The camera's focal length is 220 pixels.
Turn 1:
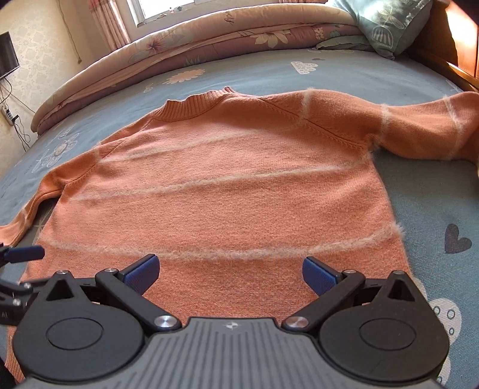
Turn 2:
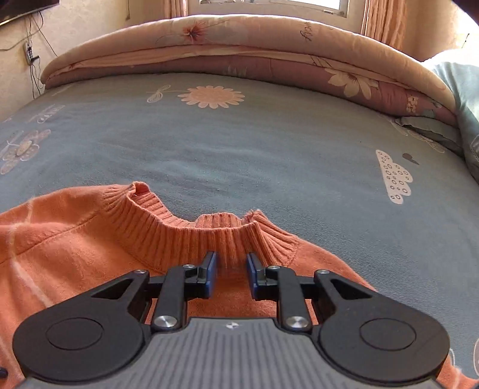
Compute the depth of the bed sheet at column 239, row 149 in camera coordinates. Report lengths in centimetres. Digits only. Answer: 30.4
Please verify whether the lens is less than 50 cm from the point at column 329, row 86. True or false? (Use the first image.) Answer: true
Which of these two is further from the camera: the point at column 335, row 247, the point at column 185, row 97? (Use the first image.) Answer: point at column 185, row 97
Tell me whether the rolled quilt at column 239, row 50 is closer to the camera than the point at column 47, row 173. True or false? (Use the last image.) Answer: false
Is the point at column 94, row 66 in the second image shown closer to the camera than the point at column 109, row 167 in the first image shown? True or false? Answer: false
